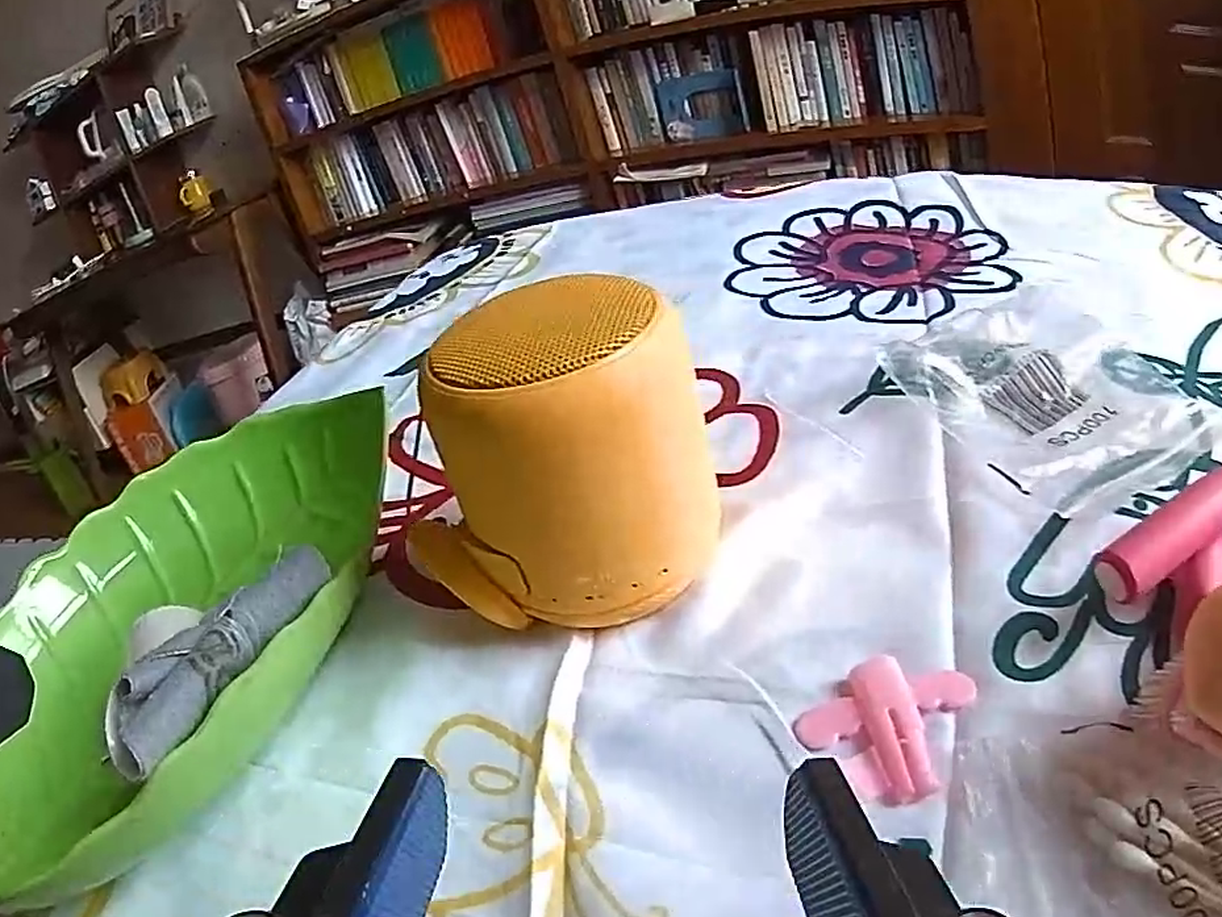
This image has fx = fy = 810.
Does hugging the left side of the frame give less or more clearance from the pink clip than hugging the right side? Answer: more
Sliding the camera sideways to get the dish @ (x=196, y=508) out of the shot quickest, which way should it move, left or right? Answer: right
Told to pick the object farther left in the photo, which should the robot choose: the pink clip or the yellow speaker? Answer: the yellow speaker
